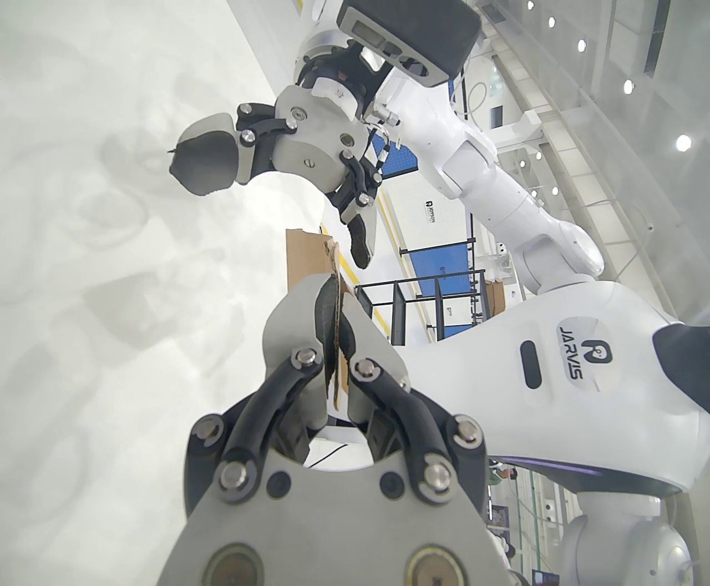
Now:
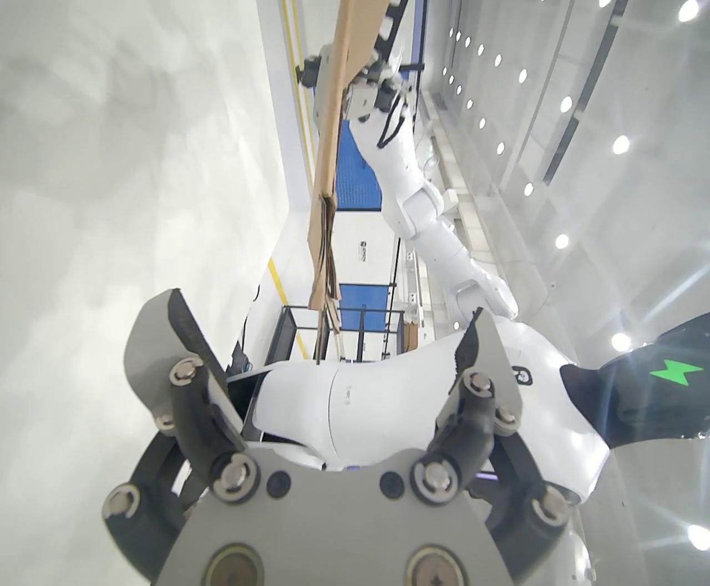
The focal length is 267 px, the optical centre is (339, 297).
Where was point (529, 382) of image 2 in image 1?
[607, 358]
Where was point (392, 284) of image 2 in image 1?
[471, 239]
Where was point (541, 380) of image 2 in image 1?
[626, 354]
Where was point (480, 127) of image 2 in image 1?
[550, 27]
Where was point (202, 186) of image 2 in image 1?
[223, 219]
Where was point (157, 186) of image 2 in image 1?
[180, 237]
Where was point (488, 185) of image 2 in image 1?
[576, 93]
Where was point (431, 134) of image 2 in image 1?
[491, 53]
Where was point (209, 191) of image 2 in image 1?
[231, 220]
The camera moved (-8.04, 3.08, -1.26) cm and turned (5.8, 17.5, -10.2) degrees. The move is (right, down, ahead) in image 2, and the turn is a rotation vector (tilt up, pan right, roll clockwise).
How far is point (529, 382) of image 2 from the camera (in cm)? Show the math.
In image 1: (607, 358)
Lens distortion: too large to triangulate
Estimated depth ≈ 38.9 cm
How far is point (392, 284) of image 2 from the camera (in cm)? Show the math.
In image 1: (471, 239)
Lens distortion: small
Without the rotation = (471, 239) rotated by (-5.8, -17.5, 10.2) degrees = (385, 286)
Shift in x = 385 - 392 = -7 px, too small to triangulate
Estimated depth ≈ 398.4 cm
